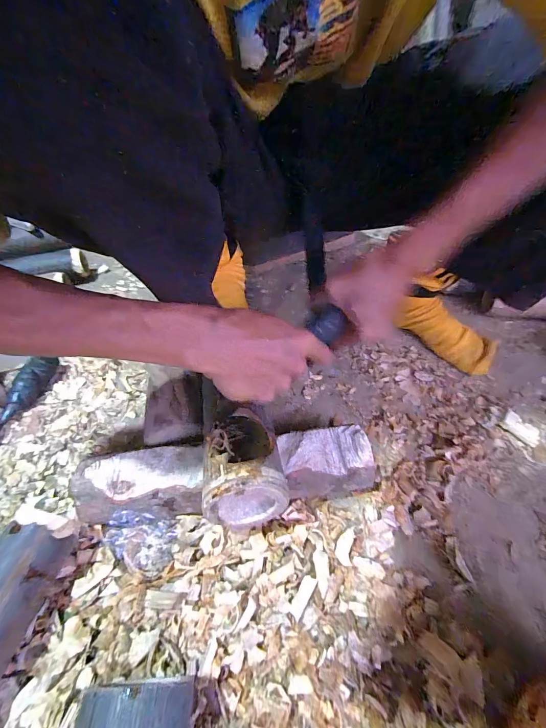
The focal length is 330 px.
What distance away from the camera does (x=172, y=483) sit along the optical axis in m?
0.333

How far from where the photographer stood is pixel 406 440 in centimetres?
42.6

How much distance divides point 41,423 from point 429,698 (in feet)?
1.648

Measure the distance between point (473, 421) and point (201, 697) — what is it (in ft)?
1.366

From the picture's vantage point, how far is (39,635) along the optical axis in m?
0.288

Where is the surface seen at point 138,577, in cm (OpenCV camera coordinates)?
(-12.7, 20.2, 31.1)

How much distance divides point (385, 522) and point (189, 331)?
28.2 centimetres

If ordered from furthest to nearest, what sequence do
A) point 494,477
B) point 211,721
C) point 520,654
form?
point 494,477, point 520,654, point 211,721

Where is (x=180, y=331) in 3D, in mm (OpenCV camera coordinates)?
(-68, -24, 245)

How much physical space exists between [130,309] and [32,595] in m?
0.255

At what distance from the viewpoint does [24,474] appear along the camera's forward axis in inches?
15.40

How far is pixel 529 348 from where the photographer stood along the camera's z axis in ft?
1.769

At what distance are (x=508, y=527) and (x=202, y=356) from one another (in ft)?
1.221

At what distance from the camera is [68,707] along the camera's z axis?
0.251 meters

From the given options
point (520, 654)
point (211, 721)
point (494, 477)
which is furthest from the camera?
point (494, 477)

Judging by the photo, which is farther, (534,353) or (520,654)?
(534,353)

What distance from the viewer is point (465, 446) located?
1.355 feet

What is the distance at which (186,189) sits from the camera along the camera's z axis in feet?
1.013

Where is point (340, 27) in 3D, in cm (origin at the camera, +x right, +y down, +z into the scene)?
(3.9, -19.6, 19.2)

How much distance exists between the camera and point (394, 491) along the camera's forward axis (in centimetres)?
37.4

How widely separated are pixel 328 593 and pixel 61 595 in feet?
0.823

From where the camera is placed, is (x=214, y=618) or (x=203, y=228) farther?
(x=203, y=228)
